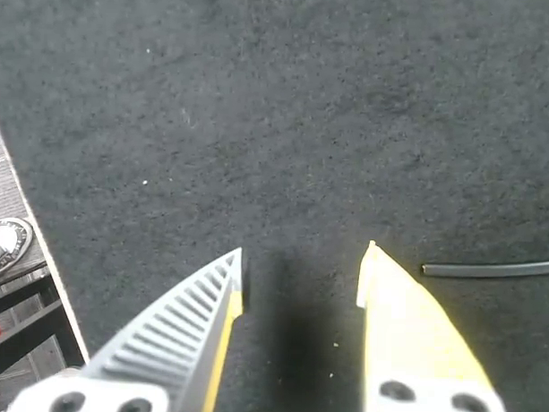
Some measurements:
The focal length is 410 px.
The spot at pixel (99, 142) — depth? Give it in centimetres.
14.8 centimetres
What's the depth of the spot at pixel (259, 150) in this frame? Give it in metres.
0.145 metres
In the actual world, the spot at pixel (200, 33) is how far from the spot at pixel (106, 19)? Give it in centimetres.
3.4 centimetres
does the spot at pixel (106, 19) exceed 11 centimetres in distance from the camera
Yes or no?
Yes
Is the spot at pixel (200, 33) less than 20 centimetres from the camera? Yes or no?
Yes
